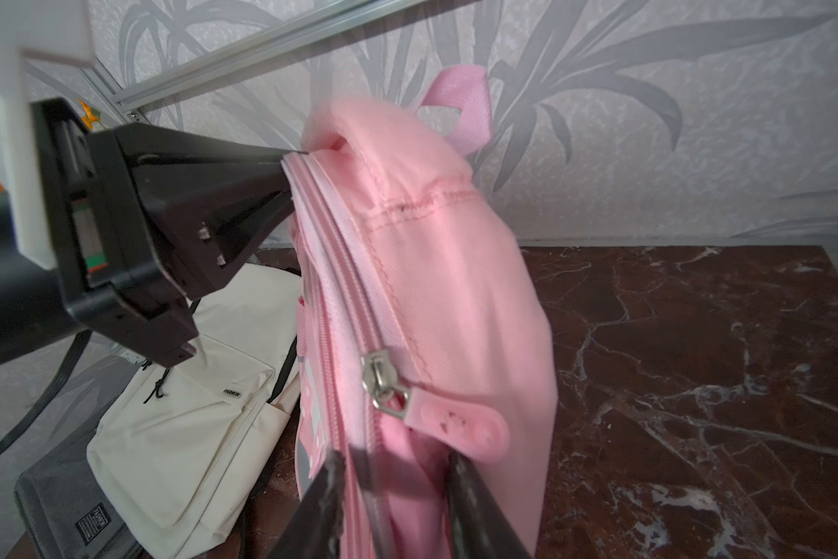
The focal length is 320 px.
The off-center distance of the metal zipper slider at column 465, row 425 from the gripper centerline is 0.017 metres right.
Measured at the fingertips, my distance to the pink fabric backpack at column 427, row 366 is 0.031 metres.
The picture puts the metal zipper slider at column 465, row 425 at a depth of 0.079 metres.
